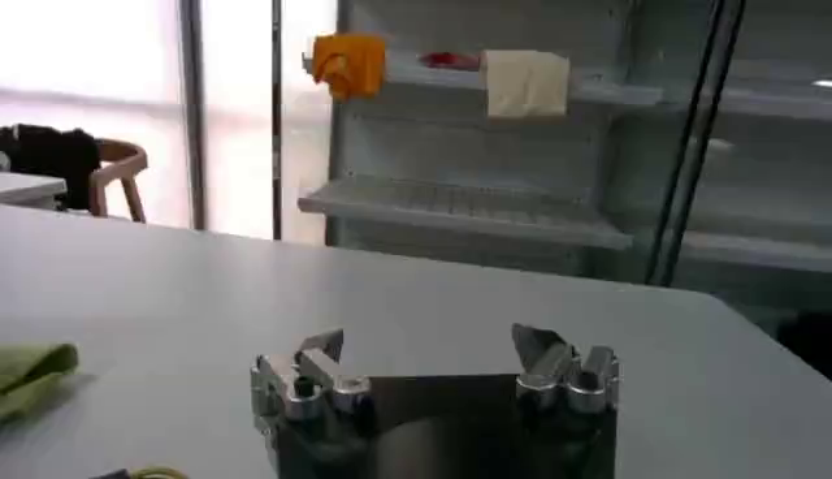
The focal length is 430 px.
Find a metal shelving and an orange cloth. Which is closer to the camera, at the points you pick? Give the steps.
Metal shelving: at (477, 210), depth ≈ 122.8 cm
Orange cloth: at (351, 59), depth ≈ 105.8 cm
Depths: 105.8 < 122.8
Closer to the camera: orange cloth
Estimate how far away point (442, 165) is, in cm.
148.2
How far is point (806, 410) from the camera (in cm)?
35.8
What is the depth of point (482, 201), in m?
1.329
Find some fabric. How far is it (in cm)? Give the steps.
Location: (527, 76)
Opposite edges: (488, 84), (568, 84)
Apparent span = 568 - 488 = 80 px
True span ≈ 19.3 cm
Distance from the camera = focal length · true span / apparent span = 430 · 19.3 / 80 = 103.7 cm
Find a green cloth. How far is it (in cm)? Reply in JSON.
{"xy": [35, 366], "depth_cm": 30.6}
